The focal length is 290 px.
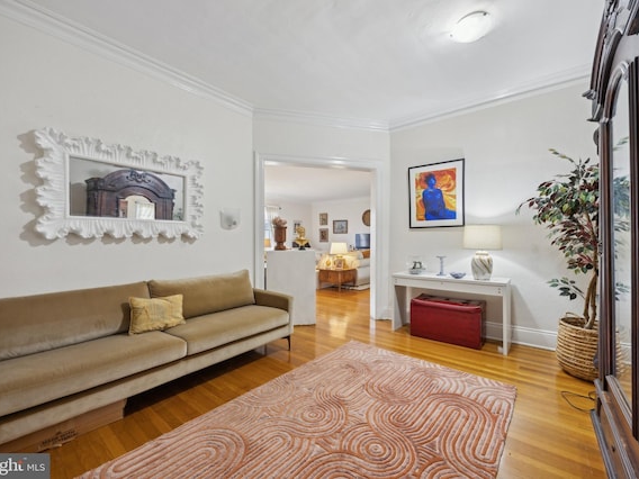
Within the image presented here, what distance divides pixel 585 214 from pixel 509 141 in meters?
1.23

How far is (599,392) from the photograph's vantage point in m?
1.47

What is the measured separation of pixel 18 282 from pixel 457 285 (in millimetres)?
3758

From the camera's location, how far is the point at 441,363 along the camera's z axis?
2.66 metres

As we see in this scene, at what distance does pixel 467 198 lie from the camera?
3425mm

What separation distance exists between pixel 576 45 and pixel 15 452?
475cm

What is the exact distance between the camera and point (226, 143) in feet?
11.3

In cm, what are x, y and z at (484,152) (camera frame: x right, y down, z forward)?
(193, -102, 331)

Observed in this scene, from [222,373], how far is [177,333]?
1.93 feet

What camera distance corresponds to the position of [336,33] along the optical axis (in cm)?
232

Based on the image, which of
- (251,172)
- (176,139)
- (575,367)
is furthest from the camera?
(251,172)

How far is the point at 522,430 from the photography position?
173cm

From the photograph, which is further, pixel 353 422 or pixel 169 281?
pixel 169 281

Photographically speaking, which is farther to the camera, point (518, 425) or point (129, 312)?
point (129, 312)

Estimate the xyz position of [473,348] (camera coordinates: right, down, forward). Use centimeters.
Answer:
(161, 113, 298)

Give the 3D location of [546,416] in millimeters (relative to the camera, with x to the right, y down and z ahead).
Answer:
(1498, 1167, 1853)

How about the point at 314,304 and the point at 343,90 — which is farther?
the point at 314,304

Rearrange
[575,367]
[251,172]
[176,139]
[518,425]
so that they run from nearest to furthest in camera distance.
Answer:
[518,425] → [575,367] → [176,139] → [251,172]

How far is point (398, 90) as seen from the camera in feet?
10.5

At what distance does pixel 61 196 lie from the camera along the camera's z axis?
90.0 inches

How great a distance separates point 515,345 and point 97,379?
368cm

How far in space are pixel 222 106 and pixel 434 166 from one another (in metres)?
2.68

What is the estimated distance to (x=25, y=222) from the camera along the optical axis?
2179 millimetres
